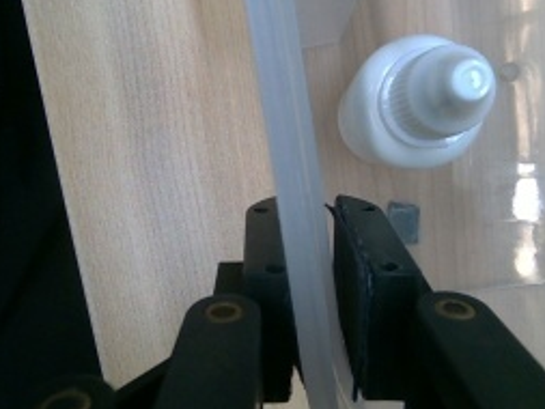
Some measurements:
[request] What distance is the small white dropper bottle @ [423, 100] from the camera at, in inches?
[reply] 3.2 in
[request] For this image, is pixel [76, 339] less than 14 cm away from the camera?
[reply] no
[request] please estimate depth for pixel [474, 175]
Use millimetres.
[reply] 159 mm
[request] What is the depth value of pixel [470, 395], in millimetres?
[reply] 49 mm
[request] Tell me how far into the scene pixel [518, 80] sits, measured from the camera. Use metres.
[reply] 0.154 m
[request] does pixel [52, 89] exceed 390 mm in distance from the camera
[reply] no
